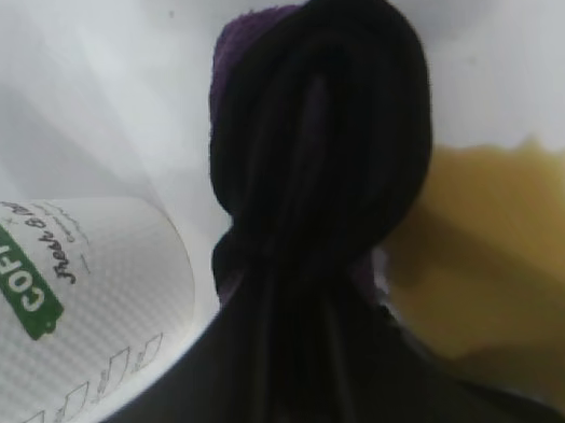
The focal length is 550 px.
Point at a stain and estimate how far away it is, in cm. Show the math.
Location: (507, 267)
Edge pixels: (503, 149), (503, 386)
Size in the image = 386 - 149 = 237 px
Physical size ~ 5.2 cm
Distance = focal length * physical size / size in the image = 550 * 5.2 / 237 = 12.1 cm
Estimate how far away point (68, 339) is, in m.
0.135
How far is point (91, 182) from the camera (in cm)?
20.3
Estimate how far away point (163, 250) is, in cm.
16.9
